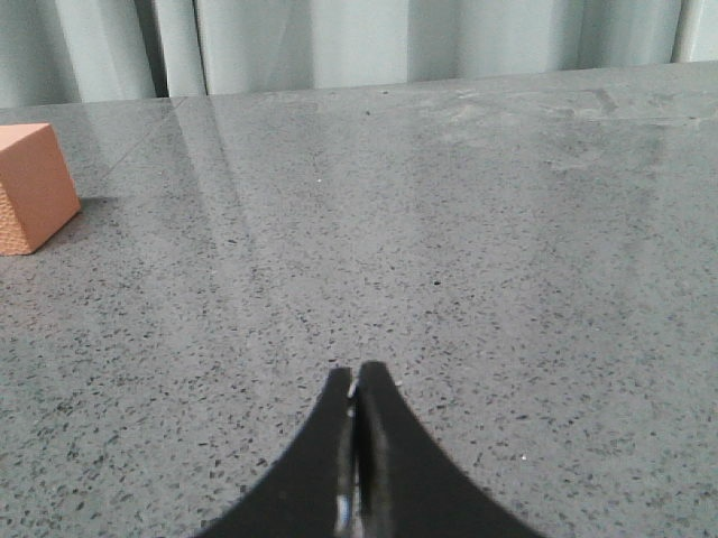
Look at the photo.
Input: Say whether pixel 177,235 is located less than 15cm from the camera that shot this.
Output: no
Input: Say whether pixel 641,71 is located less than 30cm from the camera that shot this.
Output: no
Input: Say whether pixel 325,343 is located less than 10cm from the camera that shot this.
Output: no
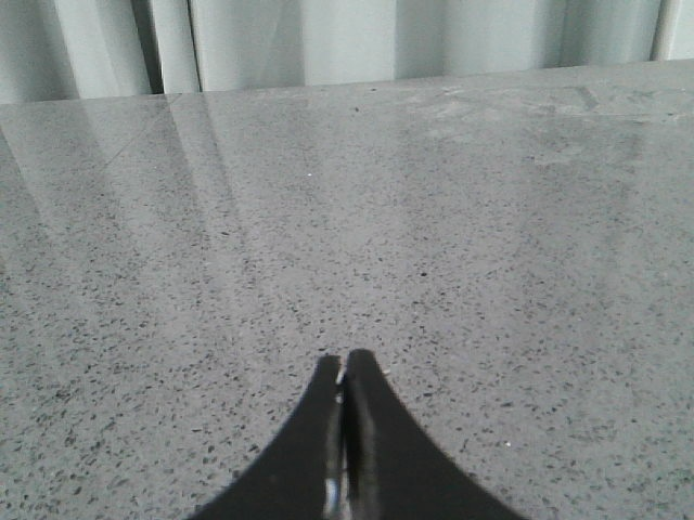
Input: Say whether pixel 81,341 is located less than 40cm from the camera that shot this.
Output: yes
Input: Say whether pixel 58,401 is located less than 10cm from the camera that shot this.
Output: no
Input: Say whether pixel 657,384 is located less than 14cm from the camera that shot this.
Output: no
